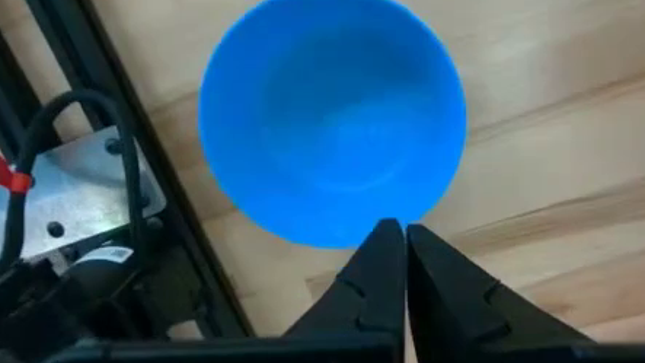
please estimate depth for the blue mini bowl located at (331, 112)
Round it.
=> Roughly 25cm.
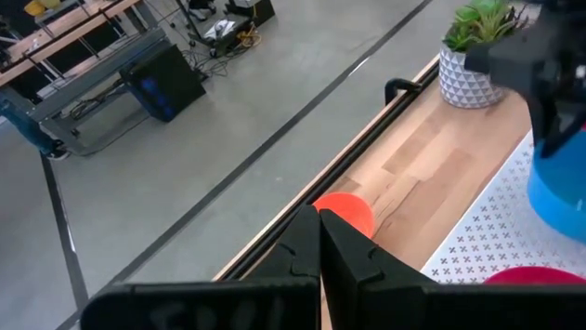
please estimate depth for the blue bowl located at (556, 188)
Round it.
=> Roughly 27cm.
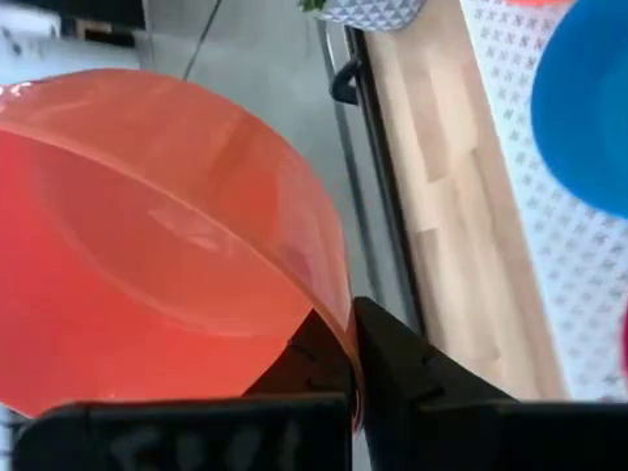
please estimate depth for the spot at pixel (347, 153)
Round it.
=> Roughly 213cm.
